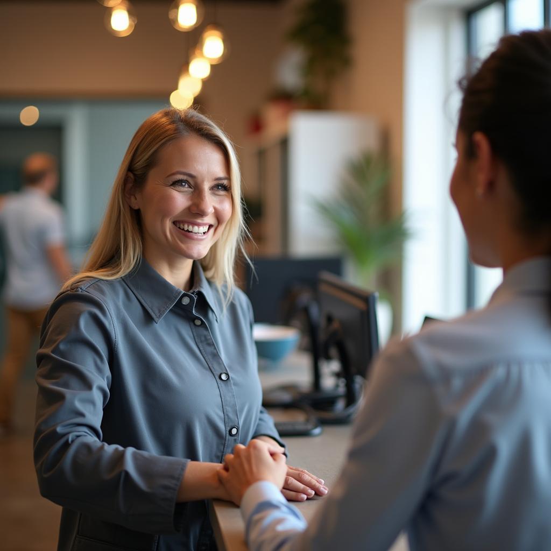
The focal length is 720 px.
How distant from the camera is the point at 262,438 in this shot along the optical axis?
60.7 inches

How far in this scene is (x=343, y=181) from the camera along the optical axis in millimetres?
4586

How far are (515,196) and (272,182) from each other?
4.86 m

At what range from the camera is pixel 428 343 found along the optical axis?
30.6 inches

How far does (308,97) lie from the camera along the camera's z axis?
5559 millimetres

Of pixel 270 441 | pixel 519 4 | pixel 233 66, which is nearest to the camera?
pixel 270 441

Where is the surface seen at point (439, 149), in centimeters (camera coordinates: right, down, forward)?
(97, -74, 424)

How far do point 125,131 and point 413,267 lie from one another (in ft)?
23.0

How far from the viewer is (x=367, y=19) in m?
4.87

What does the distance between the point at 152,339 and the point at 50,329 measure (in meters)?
0.20

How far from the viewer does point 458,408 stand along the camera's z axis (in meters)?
0.75

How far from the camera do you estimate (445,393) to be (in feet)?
2.48

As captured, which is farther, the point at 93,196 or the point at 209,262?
the point at 93,196

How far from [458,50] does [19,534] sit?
3.43 meters

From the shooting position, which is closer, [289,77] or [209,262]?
[209,262]

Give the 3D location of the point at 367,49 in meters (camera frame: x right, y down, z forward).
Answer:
(0.63, -1.55, 4.89)

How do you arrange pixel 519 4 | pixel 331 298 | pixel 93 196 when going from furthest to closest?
pixel 93 196 → pixel 519 4 → pixel 331 298

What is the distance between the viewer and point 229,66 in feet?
23.3

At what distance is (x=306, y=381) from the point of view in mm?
2539

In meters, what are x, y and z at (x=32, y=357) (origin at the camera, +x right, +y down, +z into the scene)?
(-2.43, 0.82, 7.16)

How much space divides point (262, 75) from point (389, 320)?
3793mm

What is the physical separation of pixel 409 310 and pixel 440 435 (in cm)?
354

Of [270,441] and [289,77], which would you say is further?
[289,77]
